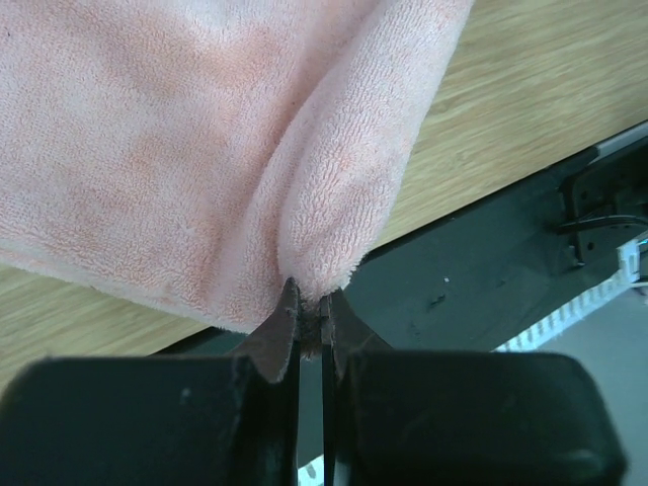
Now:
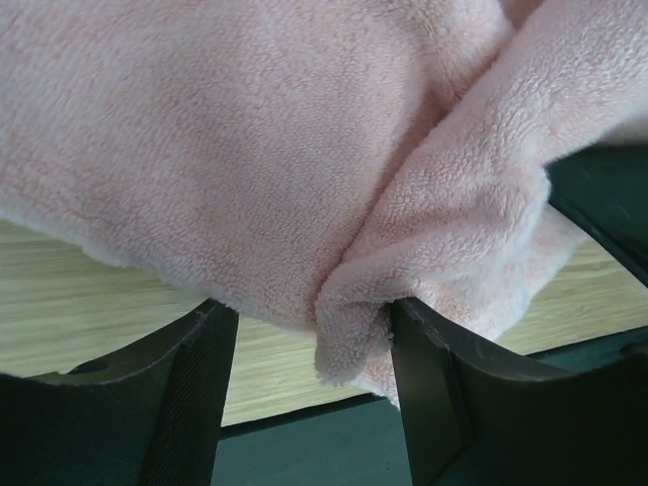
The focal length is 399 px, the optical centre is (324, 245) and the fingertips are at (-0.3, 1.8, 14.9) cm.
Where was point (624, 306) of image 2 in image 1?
[519, 140]
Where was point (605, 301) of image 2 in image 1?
[487, 140]
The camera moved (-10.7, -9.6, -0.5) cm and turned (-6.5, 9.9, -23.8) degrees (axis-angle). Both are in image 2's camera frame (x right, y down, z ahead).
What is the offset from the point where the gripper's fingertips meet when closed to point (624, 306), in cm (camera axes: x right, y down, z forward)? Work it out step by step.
Same point in image 1: (519, 140)
Lens distortion: small
Without the rotation = (519, 140) rotated by (6.5, -9.9, 23.8) degrees = (477, 172)
Parallax in x = 477 − 624 = -147 px
Pixels from centre = 477 − 324 = 153 px
Depth = (focal length × move right − pixels from centre × move ahead) / parallax = (399 × (-10.7) − 153 × (-0.5)) / (-147) = (-4269.3 − (-76.5)) / (-147) = -4192.8 / (-147) = 28.5 cm
Right of the camera ≈ 21.7 cm
Down from the camera ≈ 4.4 cm
Offset = (right, down, depth) − fingertips = (21.7, 4.4, 28.5) − (-0.3, 1.8, 14.9) = (22.0, 2.6, 13.6) cm
Would closing now pinch that exact spot? no
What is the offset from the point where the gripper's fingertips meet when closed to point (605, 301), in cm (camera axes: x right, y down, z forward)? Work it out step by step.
Same point in image 1: (487, 140)
Lens distortion: small
Without the rotation = (487, 140) rotated by (6.5, -9.9, 23.8) degrees = (452, 159)
Parallax in x = 452 − 605 = -153 px
Pixels from centre = 452 − 324 = 128 px
Depth = (focal length × move right − pixels from centre × move ahead) / parallax = (399 × (-10.7) − 128 × (-0.5)) / (-153) = (-4269.3 − (-64)) / (-153) = -4205.3 / (-153) = 27.5 cm
Right of the camera ≈ 19.7 cm
Down from the camera ≈ 3.9 cm
Offset = (right, down, depth) − fingertips = (19.7, 3.9, 27.5) − (-0.3, 1.8, 14.9) = (20.0, 2.1, 12.6) cm
Would closing now pinch that exact spot? no
